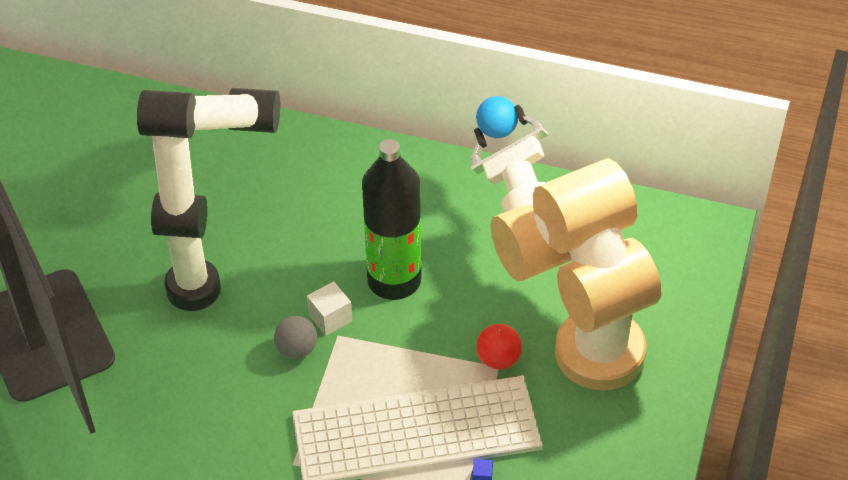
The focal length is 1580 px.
the cube at (x=482, y=469) depth (from camera) - 2.30m
the ball at (x=496, y=117) depth (from camera) - 2.46m
the keyboard at (x=416, y=430) depth (from camera) - 2.36m
the bottle at (x=392, y=224) depth (from camera) - 2.39m
the surface at (x=538, y=446) depth (from camera) - 2.34m
the surface at (x=286, y=322) depth (from camera) - 2.43m
distance between the ball at (x=496, y=117) and the keyboard at (x=416, y=430) - 0.50m
